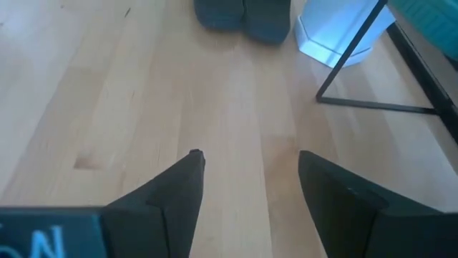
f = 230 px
Where does the black slide near (266, 11) sit relative to the end effector, in its frame, along all three axes? In centimetres, please.
Answer: 4.7cm to the right; 10.0cm up; 31.7cm forward
